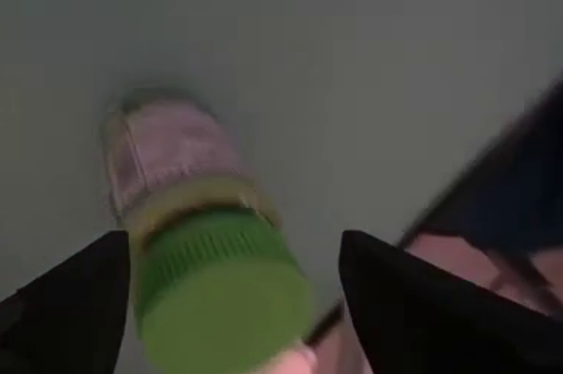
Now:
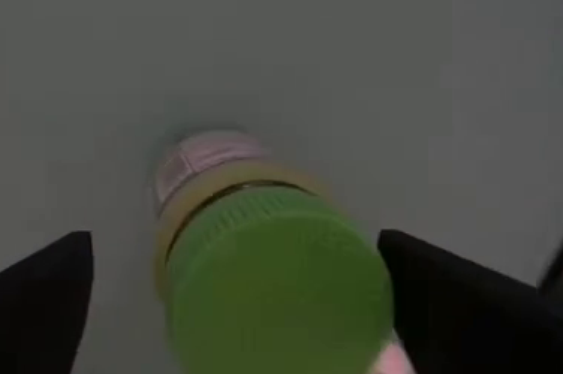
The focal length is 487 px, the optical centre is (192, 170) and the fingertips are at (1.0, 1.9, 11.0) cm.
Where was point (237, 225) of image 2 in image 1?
[210, 266]
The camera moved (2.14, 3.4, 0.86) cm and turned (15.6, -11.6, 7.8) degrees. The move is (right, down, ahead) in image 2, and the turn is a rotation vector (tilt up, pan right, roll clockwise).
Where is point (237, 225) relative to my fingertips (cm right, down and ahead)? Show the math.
Match in image 1: (210, 266)
Lens distortion: small
With the camera's turn undone = (210, 266) rotated by (-15.6, 11.6, -7.8) degrees = (343, 410)
Shift in y = 410 - 225 = 185 px
Pixels from centre = 410 - 170 = 240 px
Depth = (focal length * move down - pixels from centre * move ahead) / shift = (487 * 3.4 - 240 * 0.86) / 185 = (1655.8 - 206.4) / 185 = 1449.4 / 185 = 7.8 cm
Right of the camera = (x - centre x) * depth / focal length = (237 - 192) * 7.8 / 487 = 0.7 cm
Down from the camera = (y - centre y) * depth / focal length = (225 - 170) * 7.8 / 487 = 0.9 cm
From the fingertips = (right, down, depth) - fingertips = (0.7, 0.9, 7.8) - (1.0, 1.9, 11.0) = (-0.3, -1.0, -3.2) cm
Is that point where the fingertips would close? no
